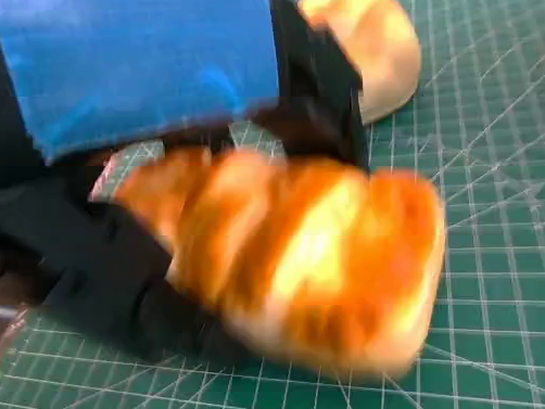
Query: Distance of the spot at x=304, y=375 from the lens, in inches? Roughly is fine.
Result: 5 inches
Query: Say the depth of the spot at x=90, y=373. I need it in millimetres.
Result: 157 millimetres
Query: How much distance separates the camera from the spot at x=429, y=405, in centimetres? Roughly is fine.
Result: 12 centimetres
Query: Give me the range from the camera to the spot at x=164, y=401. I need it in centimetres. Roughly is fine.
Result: 14 centimetres
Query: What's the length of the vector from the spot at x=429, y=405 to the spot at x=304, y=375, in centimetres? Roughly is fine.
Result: 4 centimetres
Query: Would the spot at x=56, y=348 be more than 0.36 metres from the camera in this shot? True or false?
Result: false
